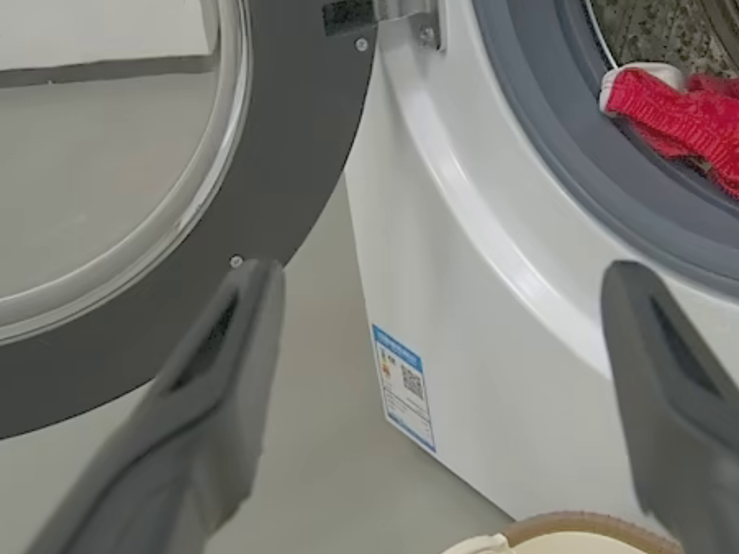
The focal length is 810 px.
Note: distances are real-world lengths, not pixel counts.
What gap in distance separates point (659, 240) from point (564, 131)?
0.078 metres

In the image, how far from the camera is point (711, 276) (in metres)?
0.384

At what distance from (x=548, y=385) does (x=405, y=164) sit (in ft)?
0.544

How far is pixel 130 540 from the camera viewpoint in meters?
0.068

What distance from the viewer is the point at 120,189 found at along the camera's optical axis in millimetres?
427

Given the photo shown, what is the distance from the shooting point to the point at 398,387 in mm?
676

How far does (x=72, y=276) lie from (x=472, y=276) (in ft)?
0.773

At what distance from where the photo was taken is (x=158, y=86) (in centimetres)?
40.9

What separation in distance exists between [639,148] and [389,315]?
258 millimetres

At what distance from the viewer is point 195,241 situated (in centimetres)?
45.3

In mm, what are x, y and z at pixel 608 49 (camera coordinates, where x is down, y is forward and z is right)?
(-139, 472, 147)

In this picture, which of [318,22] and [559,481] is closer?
[318,22]

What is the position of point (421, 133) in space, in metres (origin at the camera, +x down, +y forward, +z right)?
(-0.091, 0.503, 0.033)

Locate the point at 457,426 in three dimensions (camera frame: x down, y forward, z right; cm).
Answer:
(11.1, 62.1, 6.6)

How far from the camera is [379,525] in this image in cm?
66.1

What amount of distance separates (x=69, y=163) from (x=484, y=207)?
242mm

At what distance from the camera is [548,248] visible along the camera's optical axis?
47.1 cm

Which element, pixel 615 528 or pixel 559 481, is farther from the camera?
pixel 559 481

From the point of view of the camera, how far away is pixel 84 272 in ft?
1.430

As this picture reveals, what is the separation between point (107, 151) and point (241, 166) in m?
0.071
